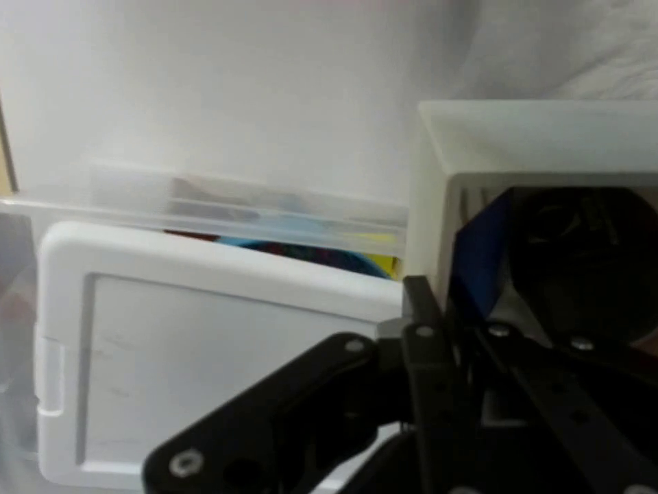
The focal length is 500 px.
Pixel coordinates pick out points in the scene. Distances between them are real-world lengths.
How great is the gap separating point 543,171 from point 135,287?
223 mm

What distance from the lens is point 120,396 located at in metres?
0.316

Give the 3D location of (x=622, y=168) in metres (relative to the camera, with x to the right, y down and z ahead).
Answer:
(0.078, -0.021, 0.131)

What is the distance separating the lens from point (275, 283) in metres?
0.278

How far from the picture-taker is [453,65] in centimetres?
34.4

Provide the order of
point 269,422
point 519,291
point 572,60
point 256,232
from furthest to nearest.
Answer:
1. point 572,60
2. point 256,232
3. point 519,291
4. point 269,422

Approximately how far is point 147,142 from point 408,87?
18.7cm

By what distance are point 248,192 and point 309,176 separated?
0.047m

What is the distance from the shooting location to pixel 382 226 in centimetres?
39.0

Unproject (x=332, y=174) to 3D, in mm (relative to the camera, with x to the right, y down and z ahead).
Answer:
(3, -55, 380)

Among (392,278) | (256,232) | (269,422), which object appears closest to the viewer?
(269,422)

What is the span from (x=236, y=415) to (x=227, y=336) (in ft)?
0.680

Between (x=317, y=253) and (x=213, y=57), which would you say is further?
(x=213, y=57)

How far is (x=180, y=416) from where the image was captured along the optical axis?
1.079ft

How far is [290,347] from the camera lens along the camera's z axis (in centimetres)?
30.5

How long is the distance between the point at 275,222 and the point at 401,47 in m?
0.153

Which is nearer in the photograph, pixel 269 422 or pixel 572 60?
pixel 269 422

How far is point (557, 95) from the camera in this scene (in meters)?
0.359

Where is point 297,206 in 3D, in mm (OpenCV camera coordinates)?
(-24, -31, 388)

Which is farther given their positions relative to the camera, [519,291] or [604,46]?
[604,46]

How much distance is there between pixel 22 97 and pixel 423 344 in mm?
336

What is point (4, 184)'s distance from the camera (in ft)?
1.196

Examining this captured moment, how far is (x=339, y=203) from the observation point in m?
0.389
